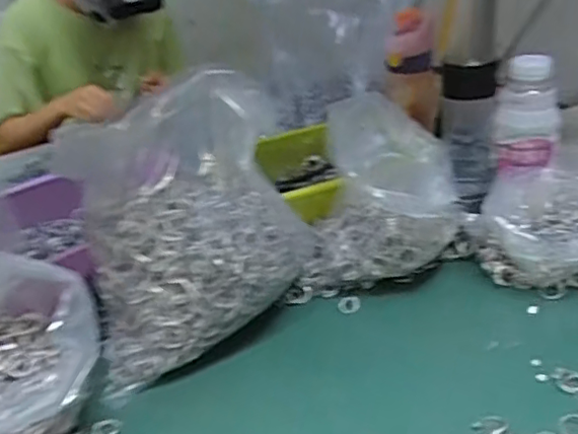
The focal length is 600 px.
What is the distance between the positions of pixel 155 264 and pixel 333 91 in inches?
24.22

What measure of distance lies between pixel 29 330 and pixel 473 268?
17.34 inches

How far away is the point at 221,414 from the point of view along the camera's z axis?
1.636 feet

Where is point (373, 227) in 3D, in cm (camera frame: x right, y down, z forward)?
(8.7, 1.1, 61.3)

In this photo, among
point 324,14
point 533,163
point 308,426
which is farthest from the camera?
point 324,14

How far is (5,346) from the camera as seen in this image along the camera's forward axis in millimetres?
483

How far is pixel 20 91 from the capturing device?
3.949 feet

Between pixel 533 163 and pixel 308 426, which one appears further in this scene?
pixel 533 163

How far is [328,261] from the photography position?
62.6 cm

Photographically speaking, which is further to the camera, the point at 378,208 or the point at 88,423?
the point at 378,208

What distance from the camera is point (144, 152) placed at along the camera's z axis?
19.85 inches

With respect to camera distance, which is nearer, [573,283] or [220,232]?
[220,232]

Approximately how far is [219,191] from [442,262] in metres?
0.281

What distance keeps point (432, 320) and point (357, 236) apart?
112 mm

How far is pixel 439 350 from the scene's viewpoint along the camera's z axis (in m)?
0.541

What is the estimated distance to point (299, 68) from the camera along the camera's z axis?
3.360 ft

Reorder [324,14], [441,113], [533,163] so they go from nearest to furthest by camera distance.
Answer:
[533,163] < [441,113] < [324,14]

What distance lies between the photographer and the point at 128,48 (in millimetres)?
1265

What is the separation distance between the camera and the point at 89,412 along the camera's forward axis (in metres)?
0.512

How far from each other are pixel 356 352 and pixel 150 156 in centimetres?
25.3

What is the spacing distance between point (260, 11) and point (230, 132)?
0.511m

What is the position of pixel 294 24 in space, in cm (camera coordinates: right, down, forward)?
(0.9, -30.0, 93.6)

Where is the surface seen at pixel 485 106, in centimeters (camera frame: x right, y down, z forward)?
(23.3, -13.1, 71.1)
